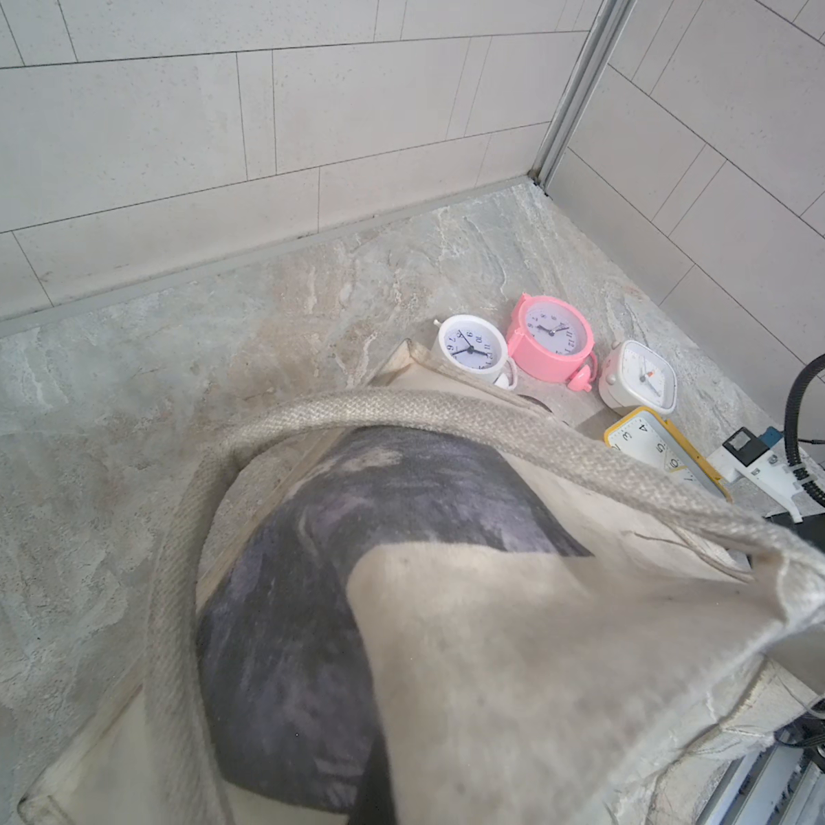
real distance the white round-cornered alarm clock at 637,382 to the pink clock at 550,336 (centimetres) = 12.1
the pink clock at 550,336 camera range (centimetres) = 59.0
the pink clock at 550,336 measured width (centimetres) = 11.0
